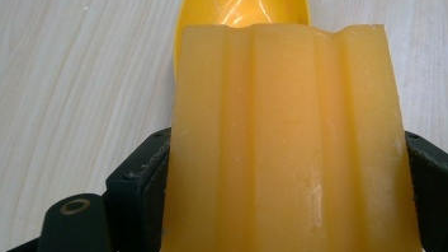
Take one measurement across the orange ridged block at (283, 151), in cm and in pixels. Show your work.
Real span ≈ 6.5 cm
Opposite edges: (170, 151), (405, 151)
Span in pixels = 405 - 170 = 235 px
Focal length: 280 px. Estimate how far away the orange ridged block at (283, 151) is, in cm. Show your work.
Depth = focal length * real span / span in pixels = 280 * 6.5 / 235 = 7.7 cm
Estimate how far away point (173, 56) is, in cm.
20.8
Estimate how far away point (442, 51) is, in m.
0.202
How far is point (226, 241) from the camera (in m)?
0.071
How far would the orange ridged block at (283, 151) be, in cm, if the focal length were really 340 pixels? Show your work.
Depth = focal length * real span / span in pixels = 340 * 6.5 / 235 = 9.4 cm
